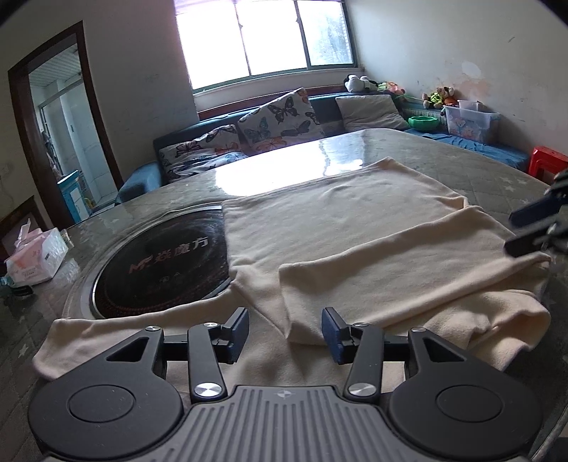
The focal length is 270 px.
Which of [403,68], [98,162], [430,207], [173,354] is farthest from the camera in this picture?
[98,162]

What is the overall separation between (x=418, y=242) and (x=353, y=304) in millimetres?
88

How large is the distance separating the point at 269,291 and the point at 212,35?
3.037m

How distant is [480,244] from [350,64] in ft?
11.068

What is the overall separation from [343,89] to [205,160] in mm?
1721

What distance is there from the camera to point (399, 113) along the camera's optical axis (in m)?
2.107

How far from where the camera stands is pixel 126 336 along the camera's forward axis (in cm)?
19.2

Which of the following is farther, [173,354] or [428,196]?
[428,196]

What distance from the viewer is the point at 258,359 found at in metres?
0.149

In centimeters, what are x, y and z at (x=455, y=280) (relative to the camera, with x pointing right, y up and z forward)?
(12.5, -2.2, 16.4)

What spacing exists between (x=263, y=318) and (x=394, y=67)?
3.025 meters

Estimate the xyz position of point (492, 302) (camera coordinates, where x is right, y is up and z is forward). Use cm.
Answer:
(14.0, -3.5, 13.5)

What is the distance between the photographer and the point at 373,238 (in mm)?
239

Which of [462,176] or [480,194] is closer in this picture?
[480,194]

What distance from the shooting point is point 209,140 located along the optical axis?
5.748ft

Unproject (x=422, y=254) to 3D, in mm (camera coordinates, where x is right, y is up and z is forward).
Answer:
(112, -3, 195)

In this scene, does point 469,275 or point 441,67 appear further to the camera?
point 441,67

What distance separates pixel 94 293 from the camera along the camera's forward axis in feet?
0.868

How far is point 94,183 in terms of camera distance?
338.7 centimetres

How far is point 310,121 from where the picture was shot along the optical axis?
6.259 ft

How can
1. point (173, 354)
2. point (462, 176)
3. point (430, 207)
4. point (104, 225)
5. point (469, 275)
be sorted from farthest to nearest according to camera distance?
1. point (104, 225)
2. point (462, 176)
3. point (430, 207)
4. point (469, 275)
5. point (173, 354)

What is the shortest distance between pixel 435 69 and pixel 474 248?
2.526 metres

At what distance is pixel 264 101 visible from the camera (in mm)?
2231
